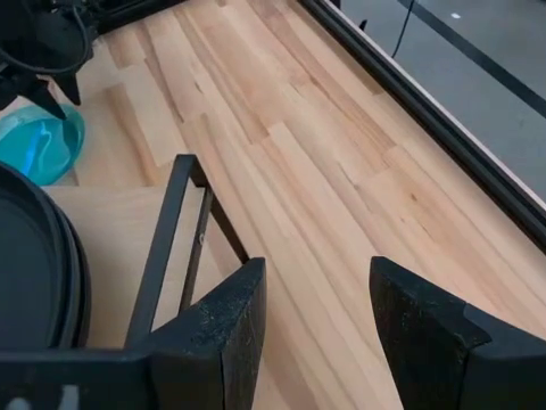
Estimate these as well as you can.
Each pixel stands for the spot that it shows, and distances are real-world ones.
Question: How far from point (x=481, y=338) is point (x=325, y=275)? Roughly is fine. Answer in a sentence.
Answer: The estimated distance from point (x=481, y=338) to point (x=325, y=275) is 30 cm.

Question: How far is point (x=518, y=48) from me, looking through this camera? Roughly is fine. Answer in a sentence.
Answer: Relative to the camera, point (x=518, y=48) sits at a depth of 167 cm.

Question: Point (x=118, y=213) and point (x=481, y=338): which of them is farther from the lens? Answer in a sentence.
Answer: In this photo, of point (x=118, y=213) and point (x=481, y=338), the more distant one is point (x=118, y=213).

Question: If you measured from the camera, would point (x=325, y=275) or point (x=522, y=335) be closer? Answer in a sentence.
Answer: Comparing how far point (x=325, y=275) and point (x=522, y=335) are from the camera, the nearer is point (x=522, y=335).

Question: How far away does point (x=480, y=96) sit from the point where this was shot? Roughly is fine. Answer in a sentence.
Answer: Seen from the camera, point (x=480, y=96) lies at a depth of 156 cm.

Question: Point (x=90, y=90) is less than 23 cm from camera, true? Answer yes or no.
Answer: no

Question: What's the straight distance from point (x=118, y=213) over to point (x=522, y=335)? Roughly is fine. Answer in a sentence.
Answer: From point (x=118, y=213) to point (x=522, y=335) it is 23 cm.

